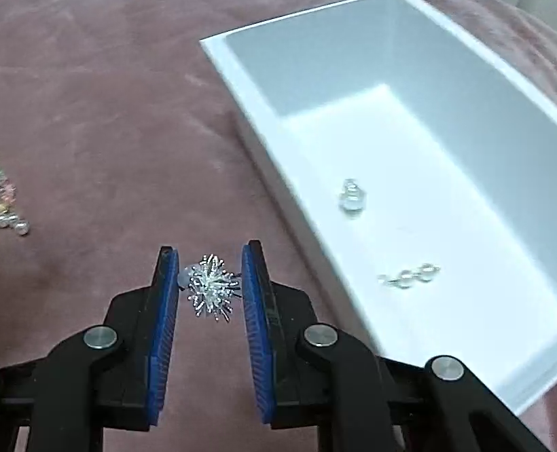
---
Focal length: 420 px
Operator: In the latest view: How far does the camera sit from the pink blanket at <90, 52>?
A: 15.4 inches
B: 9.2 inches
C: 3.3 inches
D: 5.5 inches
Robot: A
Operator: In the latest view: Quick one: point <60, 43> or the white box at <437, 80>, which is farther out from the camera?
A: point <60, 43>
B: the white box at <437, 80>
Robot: A
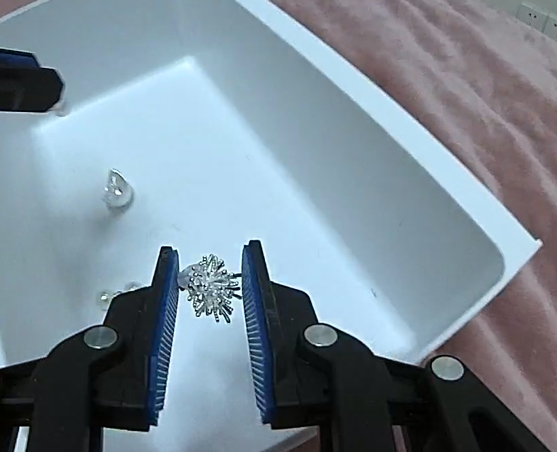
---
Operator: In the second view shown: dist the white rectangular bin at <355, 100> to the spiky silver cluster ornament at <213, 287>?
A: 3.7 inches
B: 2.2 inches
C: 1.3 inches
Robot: A
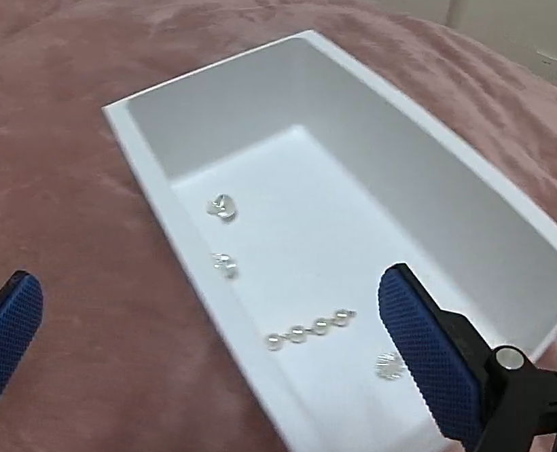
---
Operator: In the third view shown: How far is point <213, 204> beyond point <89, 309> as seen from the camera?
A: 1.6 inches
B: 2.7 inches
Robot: B
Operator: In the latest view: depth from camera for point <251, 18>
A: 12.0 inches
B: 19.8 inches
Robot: B
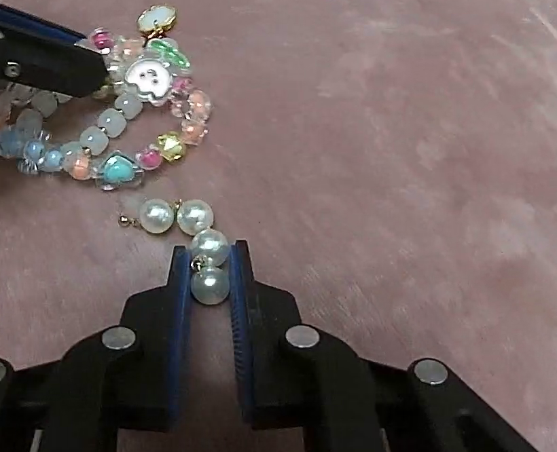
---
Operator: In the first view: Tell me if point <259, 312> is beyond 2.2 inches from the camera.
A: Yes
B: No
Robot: A
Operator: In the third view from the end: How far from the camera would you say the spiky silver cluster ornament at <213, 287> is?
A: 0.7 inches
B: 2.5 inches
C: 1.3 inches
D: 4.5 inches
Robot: D
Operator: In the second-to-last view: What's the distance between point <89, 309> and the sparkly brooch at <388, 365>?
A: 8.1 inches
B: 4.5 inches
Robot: A
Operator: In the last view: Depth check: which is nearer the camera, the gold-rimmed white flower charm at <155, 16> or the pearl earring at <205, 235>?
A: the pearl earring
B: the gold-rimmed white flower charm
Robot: A
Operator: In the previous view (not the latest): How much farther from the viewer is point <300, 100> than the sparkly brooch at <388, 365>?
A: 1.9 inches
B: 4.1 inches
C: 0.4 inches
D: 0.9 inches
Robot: B
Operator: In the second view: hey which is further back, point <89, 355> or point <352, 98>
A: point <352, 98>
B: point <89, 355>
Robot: A
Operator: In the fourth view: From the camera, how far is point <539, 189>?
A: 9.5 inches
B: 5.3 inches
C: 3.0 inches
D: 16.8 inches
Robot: B
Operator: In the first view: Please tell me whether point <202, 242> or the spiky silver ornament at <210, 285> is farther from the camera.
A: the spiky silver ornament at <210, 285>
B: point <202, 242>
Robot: B
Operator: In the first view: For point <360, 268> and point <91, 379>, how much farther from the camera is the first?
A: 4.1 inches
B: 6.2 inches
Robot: A
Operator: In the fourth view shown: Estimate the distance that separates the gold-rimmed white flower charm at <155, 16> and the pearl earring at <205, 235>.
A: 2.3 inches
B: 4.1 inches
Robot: B
